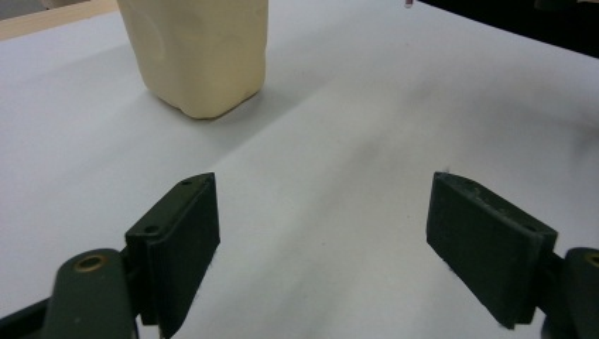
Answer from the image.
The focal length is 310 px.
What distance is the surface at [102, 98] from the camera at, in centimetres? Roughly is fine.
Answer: 25 cm
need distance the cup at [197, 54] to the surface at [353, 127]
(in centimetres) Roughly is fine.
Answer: 14 cm
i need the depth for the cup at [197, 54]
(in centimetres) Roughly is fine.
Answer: 19 cm
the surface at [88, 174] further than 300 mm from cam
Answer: Nope
